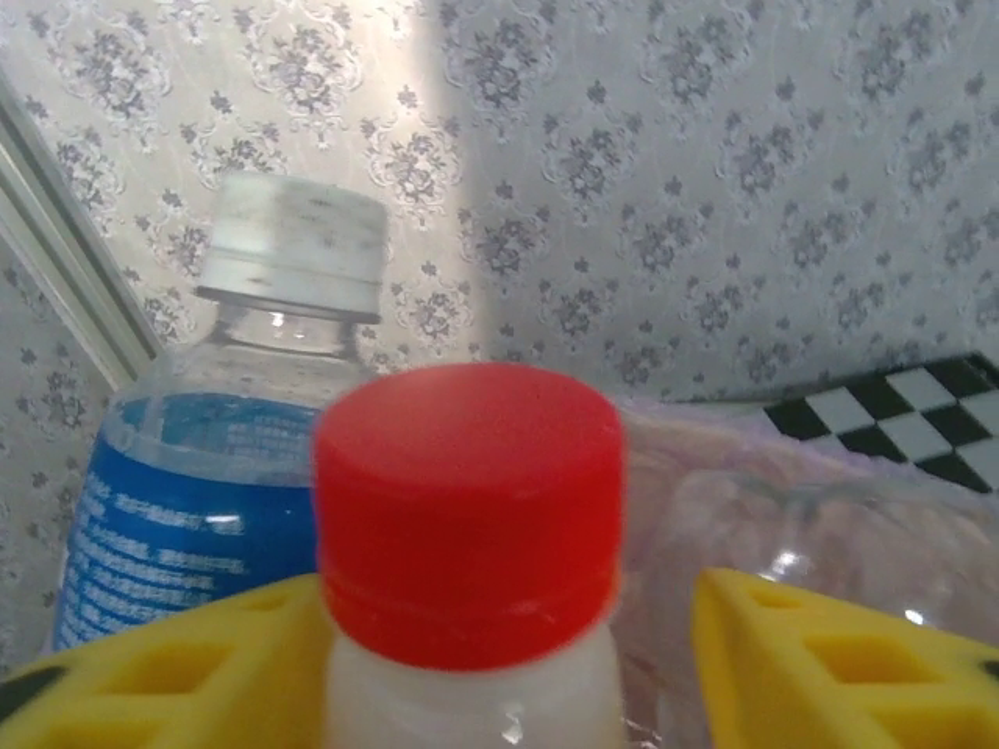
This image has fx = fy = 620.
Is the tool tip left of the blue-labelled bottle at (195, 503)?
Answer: No
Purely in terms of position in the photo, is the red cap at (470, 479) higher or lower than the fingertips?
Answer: Higher
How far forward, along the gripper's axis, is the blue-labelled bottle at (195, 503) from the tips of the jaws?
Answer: 0.7 cm
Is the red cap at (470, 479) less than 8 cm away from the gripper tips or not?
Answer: Yes
